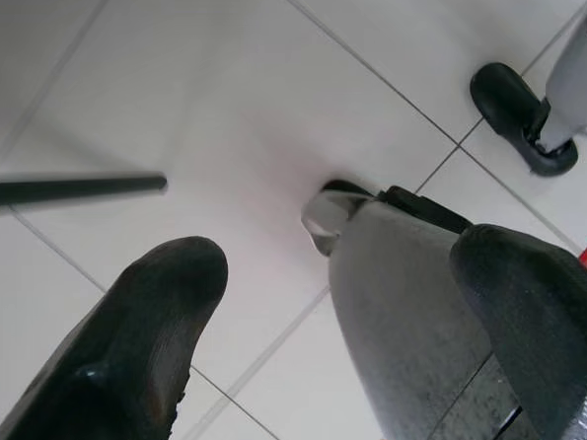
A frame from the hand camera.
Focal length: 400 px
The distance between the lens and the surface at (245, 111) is 24.2 in.
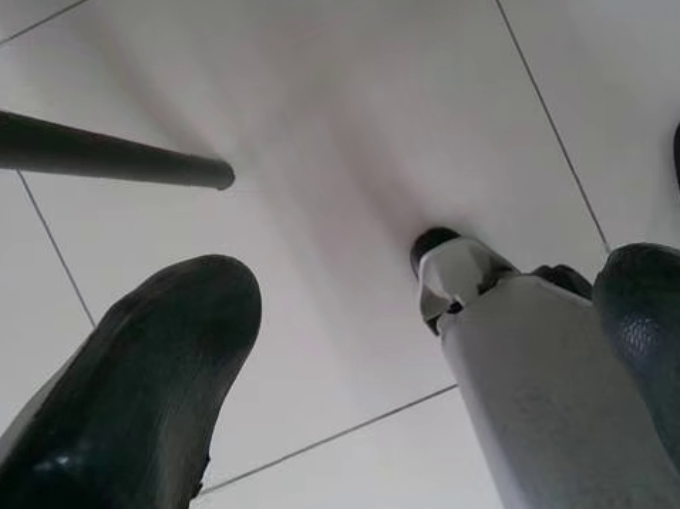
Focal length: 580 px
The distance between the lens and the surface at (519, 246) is 24.4 in.
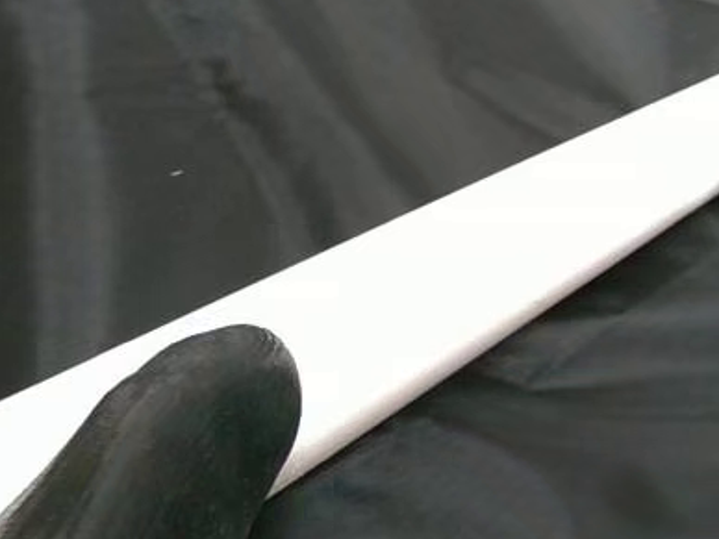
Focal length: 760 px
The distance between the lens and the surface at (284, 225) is 7.3 in.
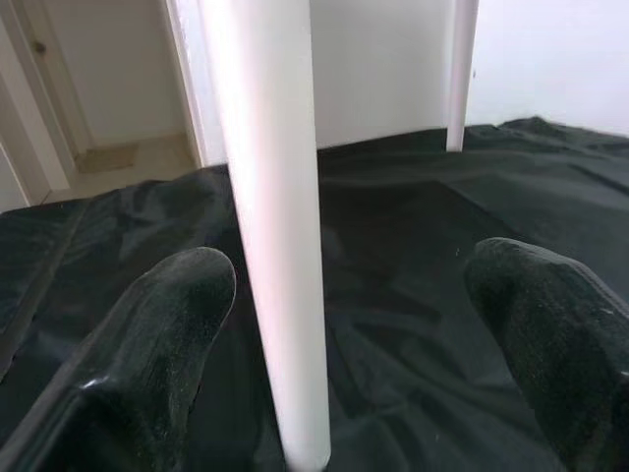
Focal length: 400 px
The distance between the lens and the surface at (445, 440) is 8.2 in.
